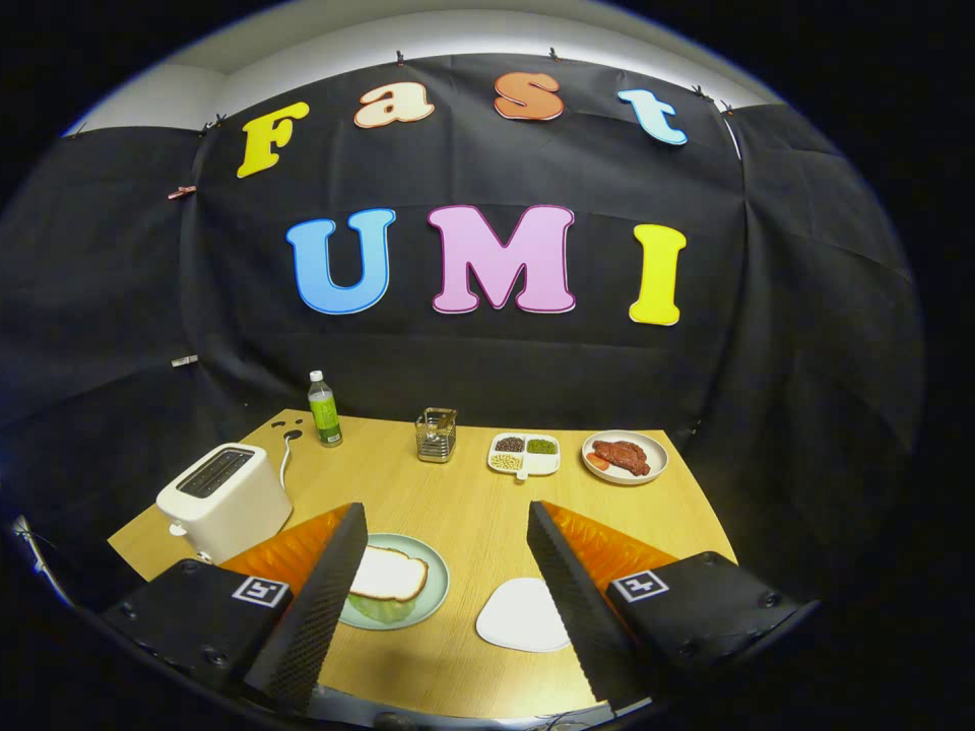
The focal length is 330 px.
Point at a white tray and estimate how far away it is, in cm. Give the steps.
Position in the image: (537, 463)
Endpoints: (487, 454), (560, 458)
Size in pixels = sqrt((560 - 487)^2 + (458 - 454)^2) = 73 px
Physical size: about 15.8 cm
Depth = focal length * physical size / size in pixels = 330 * 15.8 / 73 = 71.4 cm
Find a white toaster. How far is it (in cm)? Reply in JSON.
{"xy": [225, 506], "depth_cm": 35.5}
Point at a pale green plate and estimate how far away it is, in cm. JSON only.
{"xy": [415, 610], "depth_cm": 33.2}
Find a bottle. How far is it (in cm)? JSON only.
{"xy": [321, 394], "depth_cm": 74.3}
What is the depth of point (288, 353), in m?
0.94
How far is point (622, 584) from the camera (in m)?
0.07
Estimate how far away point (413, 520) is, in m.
0.54
